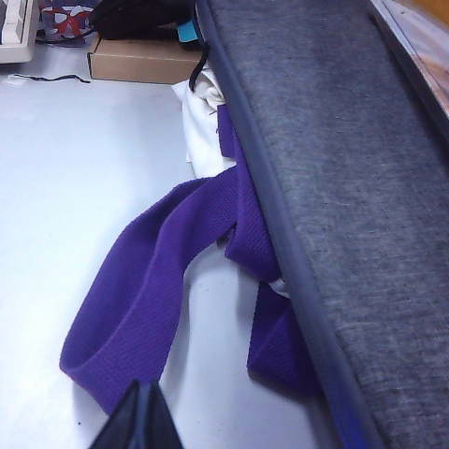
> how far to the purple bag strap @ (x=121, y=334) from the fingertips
10.1 centimetres.
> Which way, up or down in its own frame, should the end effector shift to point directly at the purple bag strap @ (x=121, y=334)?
Down.
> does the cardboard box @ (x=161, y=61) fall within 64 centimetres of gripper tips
Yes.
